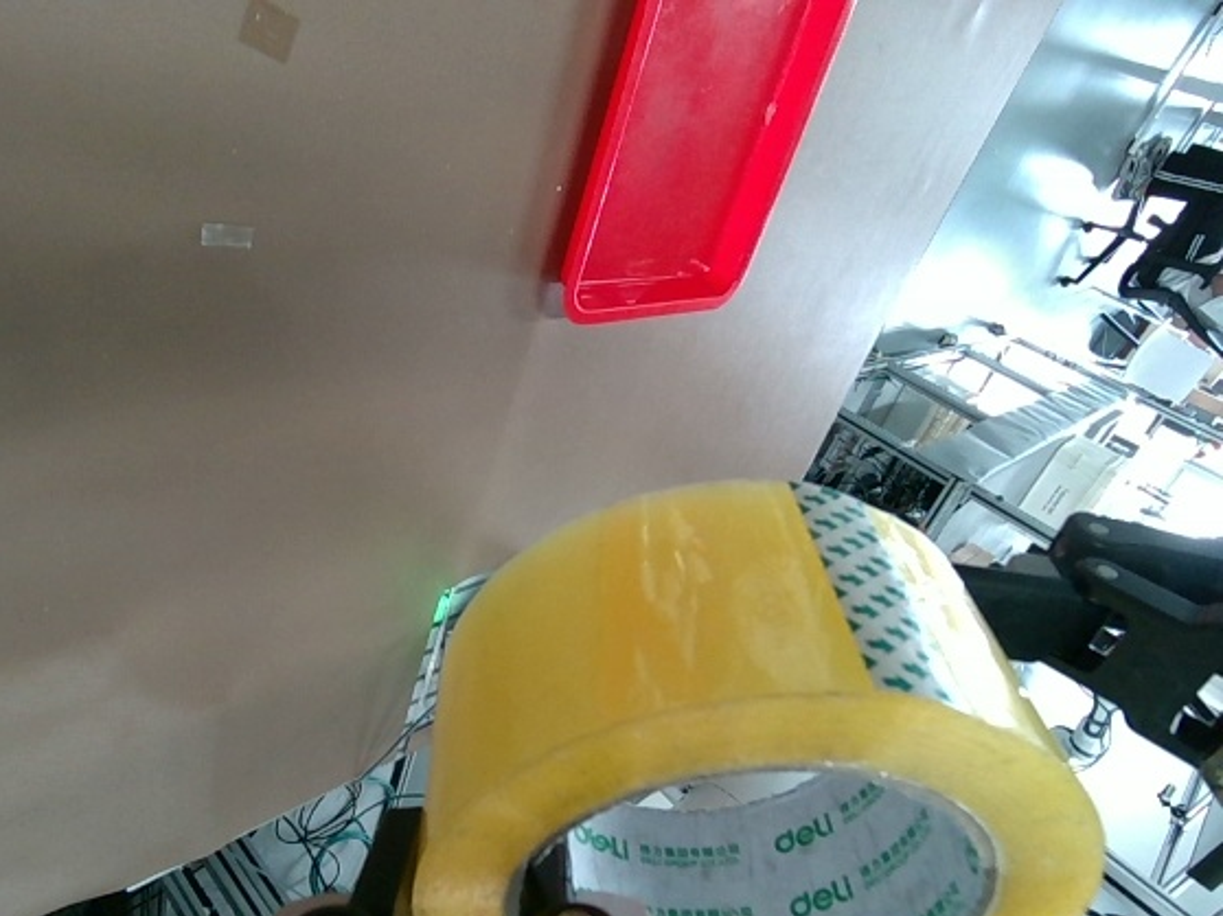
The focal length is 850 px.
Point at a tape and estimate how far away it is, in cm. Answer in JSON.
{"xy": [704, 634], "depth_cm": 11.3}
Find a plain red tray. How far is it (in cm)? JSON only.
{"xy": [719, 82], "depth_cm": 70.7}
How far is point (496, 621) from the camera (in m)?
0.137
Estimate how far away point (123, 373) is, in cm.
50.1
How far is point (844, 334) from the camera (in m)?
1.205
